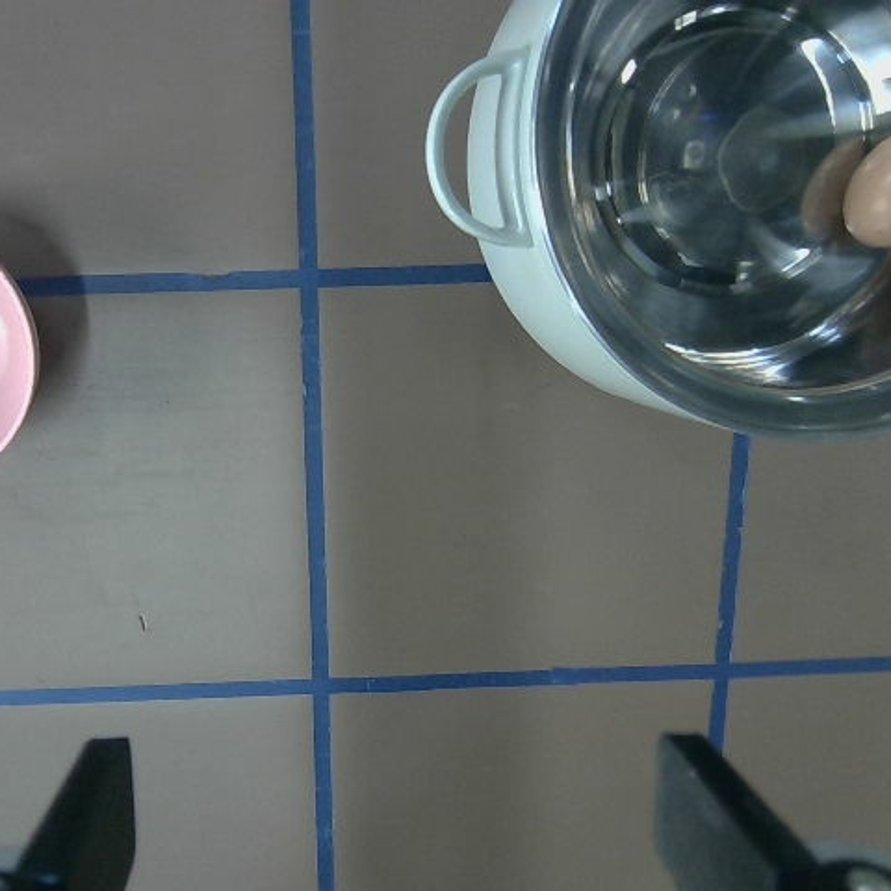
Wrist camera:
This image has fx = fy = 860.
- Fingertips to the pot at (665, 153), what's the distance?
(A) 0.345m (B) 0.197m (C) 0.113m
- A
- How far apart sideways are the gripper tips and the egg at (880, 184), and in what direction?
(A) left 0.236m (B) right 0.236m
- B
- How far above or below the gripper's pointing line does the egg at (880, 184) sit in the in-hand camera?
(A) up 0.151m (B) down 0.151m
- A
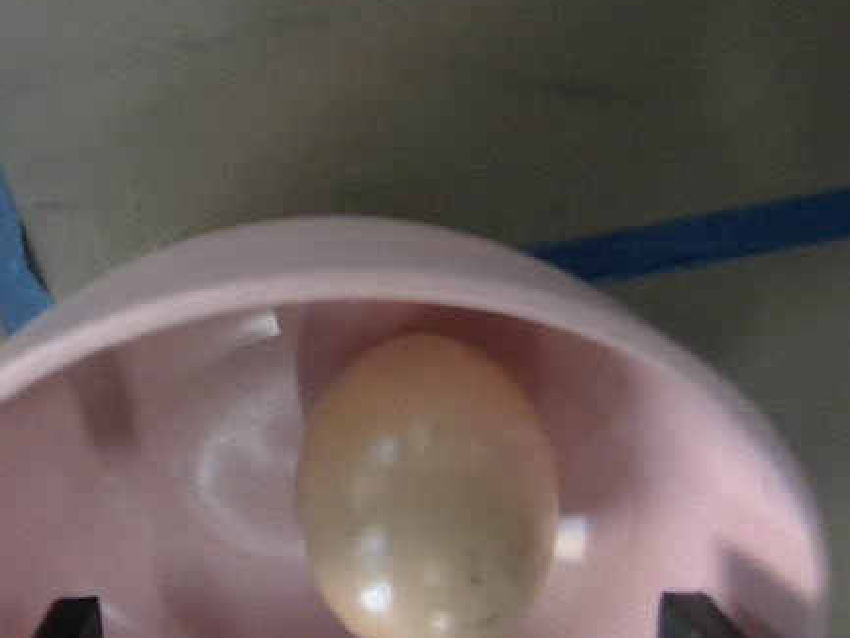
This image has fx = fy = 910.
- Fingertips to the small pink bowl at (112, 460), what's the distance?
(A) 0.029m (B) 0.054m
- B
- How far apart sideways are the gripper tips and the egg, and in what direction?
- Right 0.006m
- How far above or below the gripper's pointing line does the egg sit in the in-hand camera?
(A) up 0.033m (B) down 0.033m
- A
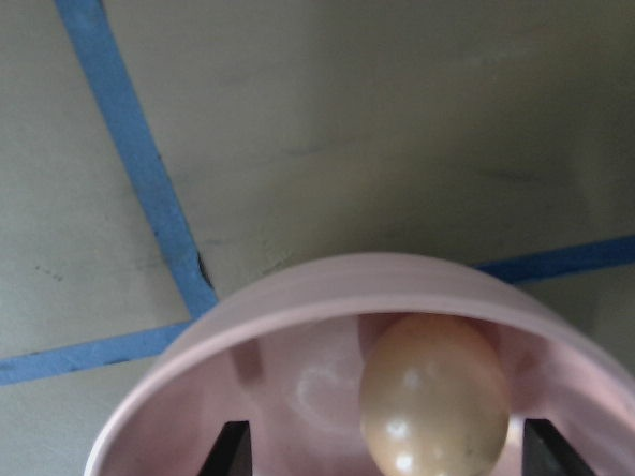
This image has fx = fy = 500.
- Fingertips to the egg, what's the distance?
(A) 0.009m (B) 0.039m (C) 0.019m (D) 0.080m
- B
